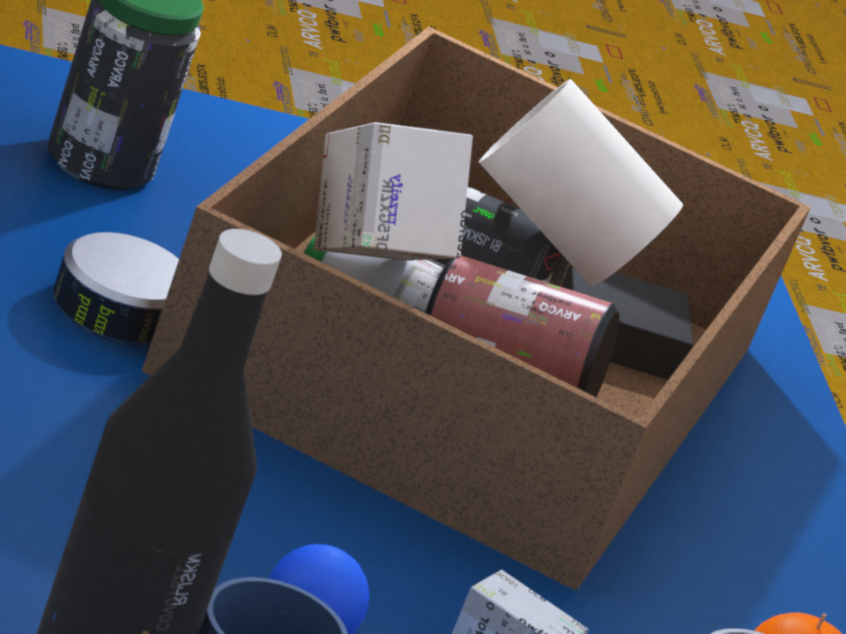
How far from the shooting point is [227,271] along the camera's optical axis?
1.416m

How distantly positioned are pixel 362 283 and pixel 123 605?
39.6cm

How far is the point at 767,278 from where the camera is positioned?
207.0 centimetres

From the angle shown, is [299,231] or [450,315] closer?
[450,315]

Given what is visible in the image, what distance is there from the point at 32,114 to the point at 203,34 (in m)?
2.036

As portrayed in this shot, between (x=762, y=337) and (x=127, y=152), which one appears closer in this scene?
(x=127, y=152)

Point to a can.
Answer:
(529,320)

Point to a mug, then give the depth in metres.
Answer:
[582, 183], 1.972 metres

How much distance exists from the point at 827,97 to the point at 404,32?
0.718m

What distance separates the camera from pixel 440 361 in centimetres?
181.7

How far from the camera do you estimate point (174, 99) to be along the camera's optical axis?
2.066m

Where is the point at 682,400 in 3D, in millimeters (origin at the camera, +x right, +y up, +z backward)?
(161, -52, -1911)

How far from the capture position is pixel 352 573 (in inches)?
66.09

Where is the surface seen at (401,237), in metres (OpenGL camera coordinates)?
(-0.013, 0.048, -1.868)

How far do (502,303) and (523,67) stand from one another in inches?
100.42

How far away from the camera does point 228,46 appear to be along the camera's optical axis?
163.59 inches

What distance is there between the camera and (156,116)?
2.058m

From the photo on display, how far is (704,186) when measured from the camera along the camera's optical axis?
214.8 centimetres

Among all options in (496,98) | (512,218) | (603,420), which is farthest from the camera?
(496,98)
